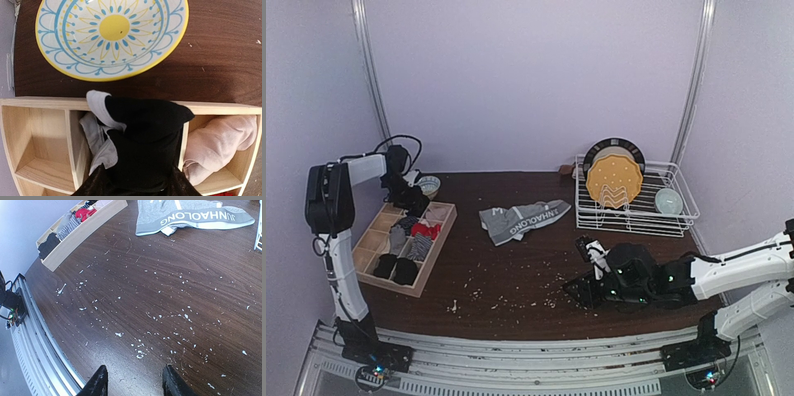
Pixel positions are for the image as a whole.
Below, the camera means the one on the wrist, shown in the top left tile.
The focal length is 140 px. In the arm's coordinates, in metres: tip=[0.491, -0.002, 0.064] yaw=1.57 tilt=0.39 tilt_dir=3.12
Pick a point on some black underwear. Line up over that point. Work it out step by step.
Black underwear: at (143, 131)
Going straight down, the gripper lands at: (136, 171)
Error right in the picture ≈ 0.005 m
Error up in the picture ≈ 0.038 m
Picture right, in the arm's axes = (cos(yaw), sin(yaw)) = (cos(1.57), sin(1.57)) = (0.001, 1.000)
Picture up, in the arm's axes = (-sin(yaw), cos(yaw)) = (-1.000, 0.001)
Move = error right · picture right + error up · picture up = 0.005 · (0.001, 1.000) + 0.038 · (-1.000, 0.001) = (-0.038, 0.005) m
Target = tip + move = (0.491, -0.002) + (-0.038, 0.005) = (0.453, 0.003) m
Length of the move = √((-0.038)² + 0.005²) = 0.038 m
Lined up to begin with (within 0.02 m)? 0.038 ≥ 0.02, so no
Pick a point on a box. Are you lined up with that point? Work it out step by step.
Box: at (36, 122)
Going straight down, the gripper lands at: (136, 171)
Error right in the picture ≈ -0.123 m
Error up in the picture ≈ 0.025 m
Picture right, in the arm's axes = (cos(yaw), sin(yaw)) = (cos(1.57), sin(1.57)) = (0.001, 1.000)
Picture up, in the arm's axes = (-sin(yaw), cos(yaw)) = (-1.000, 0.001)
Move = error right · picture right + error up · picture up = -0.123 · (0.001, 1.000) + 0.025 · (-1.000, 0.001) = (-0.025, -0.123) m
Target = tip + move = (0.491, -0.002) + (-0.025, -0.123) = (0.466, -0.125) m
Length of the move = √((-0.025)² + (-0.123)²) = 0.126 m
Lined up (within 0.02 m)? 0.126 ≥ 0.02, so no
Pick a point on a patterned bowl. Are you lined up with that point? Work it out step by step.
Patterned bowl: at (110, 36)
Going straight down, the gripper lands at: (136, 171)
Error right in the picture ≈ -0.024 m
Error up in the picture ≈ 0.116 m
Picture right, in the arm's axes = (cos(yaw), sin(yaw)) = (cos(1.57), sin(1.57)) = (0.001, 1.000)
Picture up, in the arm's axes = (-sin(yaw), cos(yaw)) = (-1.000, 0.001)
Move = error right · picture right + error up · picture up = -0.024 · (0.001, 1.000) + 0.116 · (-1.000, 0.001) = (-0.116, -0.024) m
Target = tip + move = (0.491, -0.002) + (-0.116, -0.024) = (0.375, -0.026) m
Length of the move = √((-0.116)² + (-0.024)²) = 0.118 m
Lined up (within 0.02 m)? 0.118 ≥ 0.02, so no
